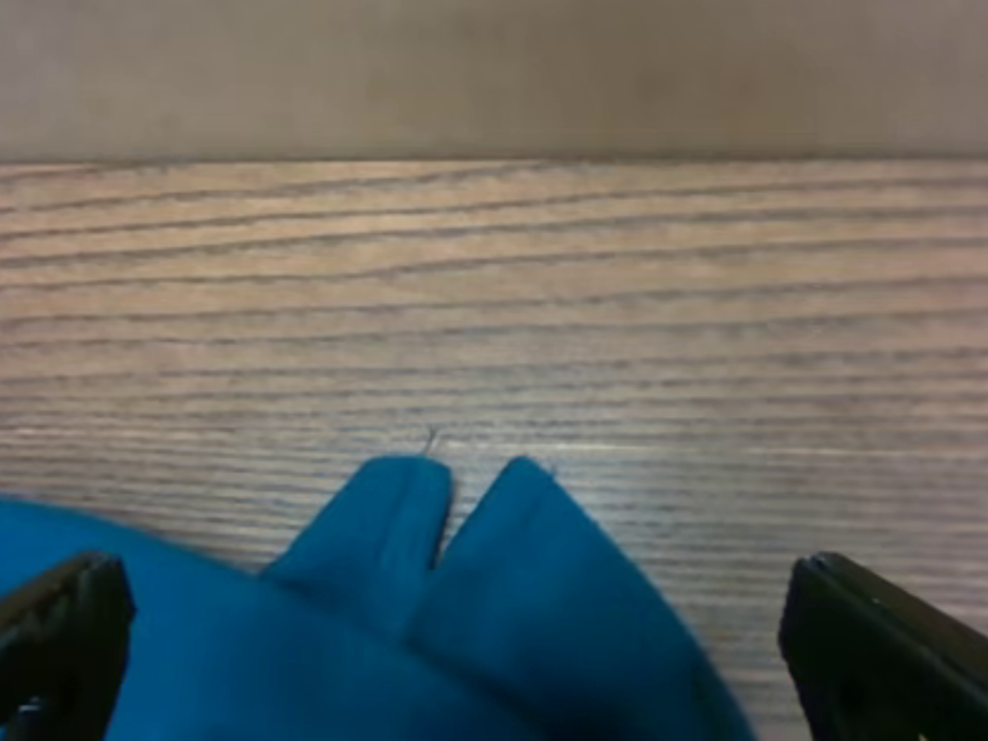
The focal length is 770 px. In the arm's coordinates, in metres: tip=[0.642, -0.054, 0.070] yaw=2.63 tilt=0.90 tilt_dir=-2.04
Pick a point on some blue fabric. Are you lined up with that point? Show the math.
Blue fabric: at (507, 642)
Going straight down, the gripper lands at: (472, 634)
Error right in the image ≈ 0.006 m
Error up in the image ≈ -0.001 m
Image right, in the arm's axes = (cos(yaw), sin(yaw)) = (cos(2.63), sin(2.63)) = (-0.872, 0.490)
Image up, in the arm's axes = (-sin(yaw), cos(yaw)) = (-0.490, -0.872)
Move = error right * image right + error up * image up = 0.006 * (-0.872, 0.490) + (-0.001) * (-0.490, -0.872) = (-0.005, 0.004) m
Target = tip + move = (0.642, -0.054) + (-0.005, 0.004) = (0.637, -0.050) m
Distance to move = sqrt((-0.005)^2 + 0.004^2) = 0.006 m
Lined up (within 0.02 m)? 0.006 < 0.02, so yes
